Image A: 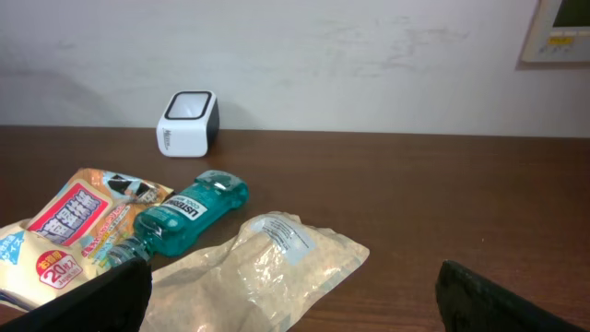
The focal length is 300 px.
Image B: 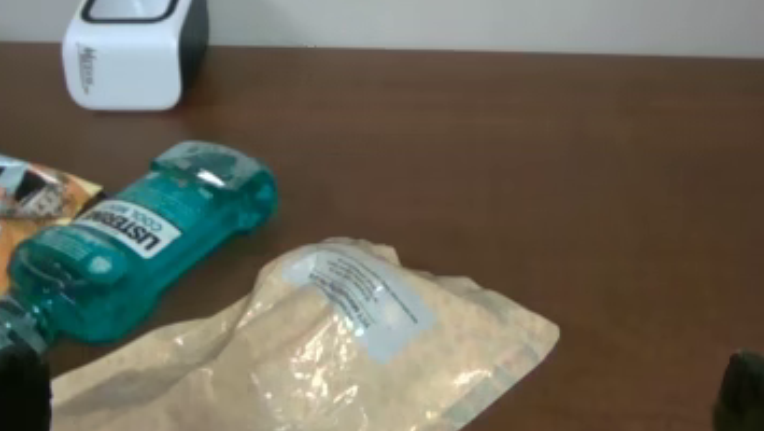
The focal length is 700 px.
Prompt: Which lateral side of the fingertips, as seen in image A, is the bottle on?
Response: left

